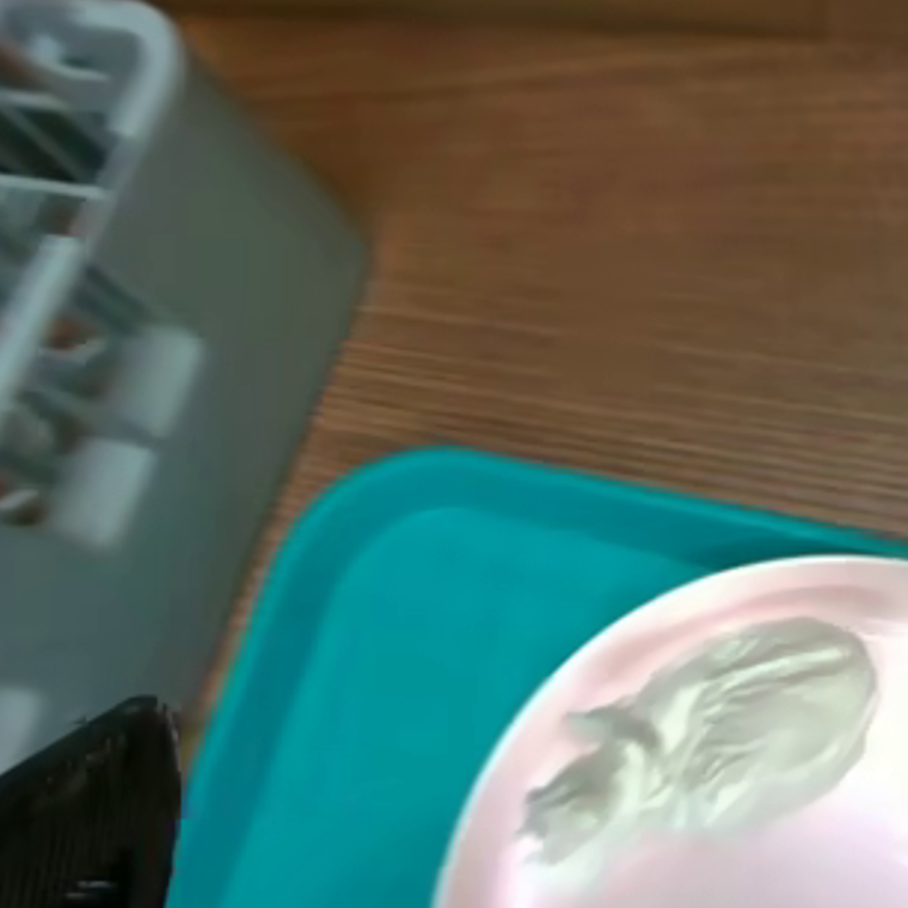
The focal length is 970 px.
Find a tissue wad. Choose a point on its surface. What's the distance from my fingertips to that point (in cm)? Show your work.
Where the fingertips would meet: at (550, 753), depth ≈ 9.5 cm
Tissue wad: at (710, 734), depth ≈ 21.4 cm
Ahead = object depth − fingertip depth = 21.4 − 9.5 = 11.9 cm
Right of the fingertips ≈ 3.5 cm
Down from the fingertips ≈ 4.0 cm
Straight-line distance = √(ahead² + right² + down²) = √(11.9² + 3.5² + 4.0²) = 13.0 cm
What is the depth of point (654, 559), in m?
0.261
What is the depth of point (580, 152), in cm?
32.3
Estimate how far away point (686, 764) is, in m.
0.217
